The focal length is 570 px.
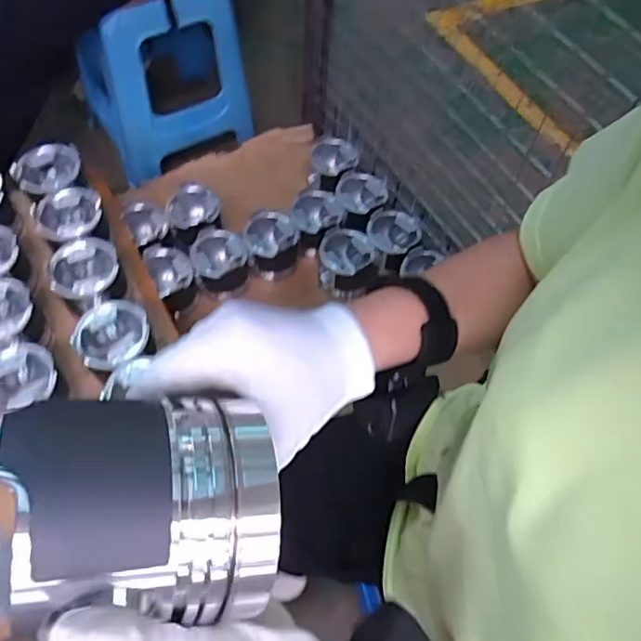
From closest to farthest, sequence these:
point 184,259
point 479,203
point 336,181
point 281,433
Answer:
1. point 281,433
2. point 479,203
3. point 184,259
4. point 336,181

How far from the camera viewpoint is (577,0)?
57.3 cm

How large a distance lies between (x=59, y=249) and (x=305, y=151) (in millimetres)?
621

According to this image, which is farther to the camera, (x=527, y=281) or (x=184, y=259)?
(x=184, y=259)

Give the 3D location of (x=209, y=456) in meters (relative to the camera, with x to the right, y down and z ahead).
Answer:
(-0.050, 0.061, 0.255)

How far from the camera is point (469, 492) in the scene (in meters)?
0.307

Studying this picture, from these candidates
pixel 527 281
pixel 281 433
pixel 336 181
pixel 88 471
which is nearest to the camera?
pixel 88 471

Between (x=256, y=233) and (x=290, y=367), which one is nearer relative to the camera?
(x=290, y=367)

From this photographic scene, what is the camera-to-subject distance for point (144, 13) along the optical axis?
43.03 inches

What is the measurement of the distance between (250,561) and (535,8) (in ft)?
2.014

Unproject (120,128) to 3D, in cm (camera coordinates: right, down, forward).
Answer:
(-46.9, -44.9, 132.4)

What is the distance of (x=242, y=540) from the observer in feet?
0.802

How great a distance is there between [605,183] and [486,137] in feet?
1.590

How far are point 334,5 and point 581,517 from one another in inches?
41.66

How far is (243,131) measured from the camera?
1.428m

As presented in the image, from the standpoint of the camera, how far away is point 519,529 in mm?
253

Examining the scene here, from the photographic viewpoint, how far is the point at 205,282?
970 millimetres

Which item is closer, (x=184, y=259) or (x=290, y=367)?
(x=290, y=367)

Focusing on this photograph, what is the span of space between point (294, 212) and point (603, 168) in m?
0.722

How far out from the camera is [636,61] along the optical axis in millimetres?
542

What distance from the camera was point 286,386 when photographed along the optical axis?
0.289 meters

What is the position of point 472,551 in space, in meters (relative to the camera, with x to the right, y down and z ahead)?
(0.081, 0.124, 0.303)

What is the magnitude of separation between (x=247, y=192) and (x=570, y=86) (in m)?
0.753
